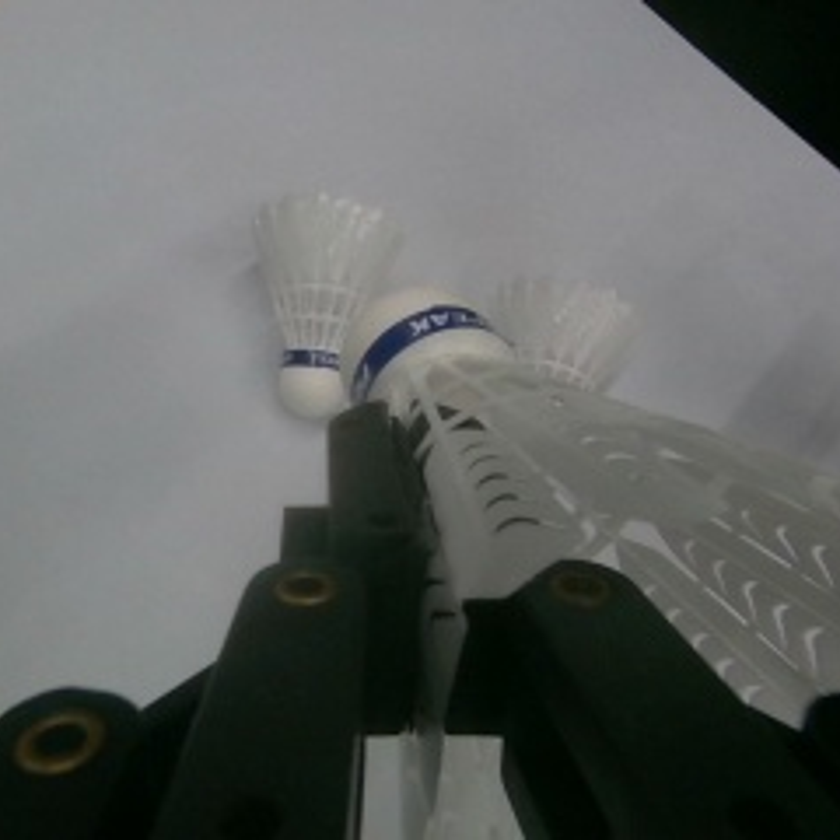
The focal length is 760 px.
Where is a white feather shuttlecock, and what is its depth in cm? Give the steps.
Position in the image: (565, 323)
Edges: (495, 313), (627, 346)
Apparent size = √((627 − 495)² + (346 − 313)²) = 136 px
Real size ≈ 5.4 cm
Depth = focal length × real size / apparent size = 760 × 5.4 / 136 = 30.2 cm
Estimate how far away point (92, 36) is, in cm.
36.6
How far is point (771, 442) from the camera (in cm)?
35.9
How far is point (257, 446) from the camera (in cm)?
29.4
